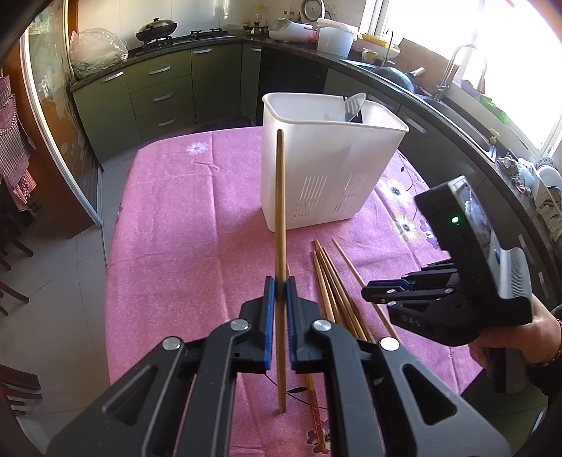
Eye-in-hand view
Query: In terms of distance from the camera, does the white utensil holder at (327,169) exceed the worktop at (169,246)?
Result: no
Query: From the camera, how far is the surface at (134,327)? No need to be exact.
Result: Estimated at 18 centimetres.
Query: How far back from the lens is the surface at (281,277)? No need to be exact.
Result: The surface at (281,277) sits about 12 centimetres away.
